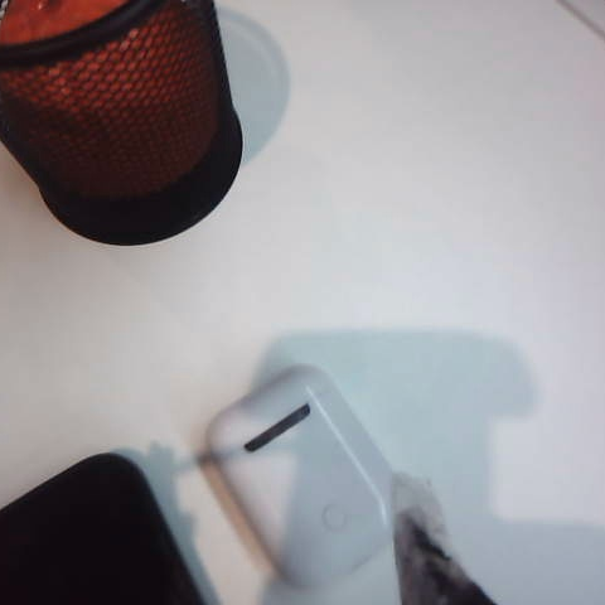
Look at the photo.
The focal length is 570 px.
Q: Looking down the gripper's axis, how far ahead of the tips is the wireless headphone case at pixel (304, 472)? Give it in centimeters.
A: Estimated 5.4 cm.
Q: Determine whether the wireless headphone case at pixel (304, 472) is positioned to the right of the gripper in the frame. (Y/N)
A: Y
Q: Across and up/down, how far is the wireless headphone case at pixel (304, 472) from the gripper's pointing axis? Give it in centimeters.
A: It's 2.7 cm right and 4.7 cm down in the gripper's frame.
